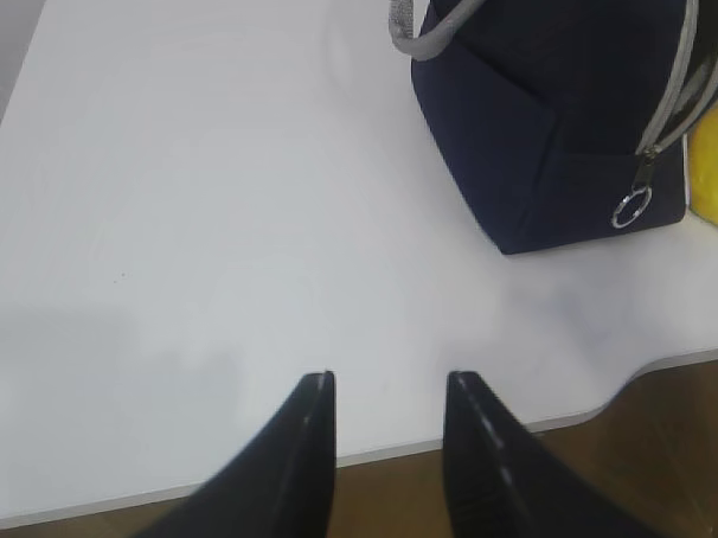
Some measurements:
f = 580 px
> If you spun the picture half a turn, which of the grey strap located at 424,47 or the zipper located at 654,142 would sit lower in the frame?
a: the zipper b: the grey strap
b
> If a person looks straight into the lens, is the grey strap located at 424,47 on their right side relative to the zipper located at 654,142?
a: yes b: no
a
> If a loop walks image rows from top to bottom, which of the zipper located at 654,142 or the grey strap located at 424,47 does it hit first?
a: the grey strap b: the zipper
a
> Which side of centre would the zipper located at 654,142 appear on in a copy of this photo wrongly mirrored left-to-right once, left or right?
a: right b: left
b
